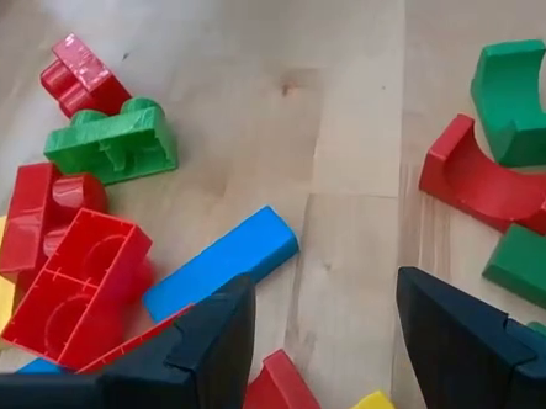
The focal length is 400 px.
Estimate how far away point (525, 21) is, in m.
0.254
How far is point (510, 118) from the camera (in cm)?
18.5
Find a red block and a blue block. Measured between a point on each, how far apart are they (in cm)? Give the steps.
Red block: pixel (503, 196), depth ≈ 18.6 cm
Blue block: pixel (259, 244), depth ≈ 18.6 cm
Offset in the image plane ≈ 11.6 cm
Depth offset = 18.6 - 18.6 = 0.0 cm
Straight-line distance = √(offset in the image plane² + depth offset²) = √(11.6² + 0.0²) = 11.6 cm
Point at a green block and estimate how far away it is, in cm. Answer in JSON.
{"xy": [530, 134], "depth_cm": 18.3}
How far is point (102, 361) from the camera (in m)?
0.147
